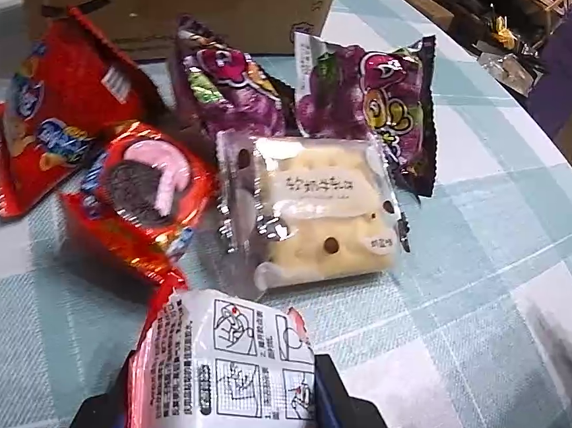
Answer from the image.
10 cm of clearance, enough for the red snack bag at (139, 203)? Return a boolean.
True
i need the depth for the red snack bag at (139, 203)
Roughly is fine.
About 14 cm.
